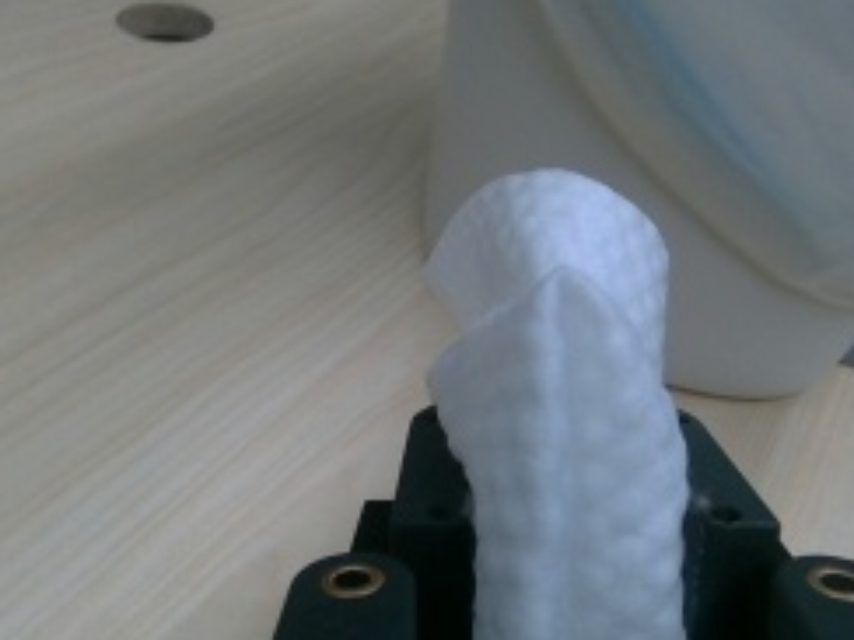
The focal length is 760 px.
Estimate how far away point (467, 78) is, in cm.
24.0
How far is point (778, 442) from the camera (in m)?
0.284
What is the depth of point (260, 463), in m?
0.235
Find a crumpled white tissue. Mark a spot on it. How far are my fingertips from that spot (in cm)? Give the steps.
Where the fingertips would meet: at (548, 460), depth ≈ 11.4 cm
Crumpled white tissue: at (565, 498), depth ≈ 7.6 cm
Ahead = object depth − fingertip depth = 7.6 − 11.4 = -3.8 cm
Right of the fingertips ≈ -0.1 cm
Down from the fingertips ≈ 0.1 cm
Distance = √(ahead² + right² + down²) = √((-3.8)² + (-0.1)² + 0.1²) = 3.8 cm
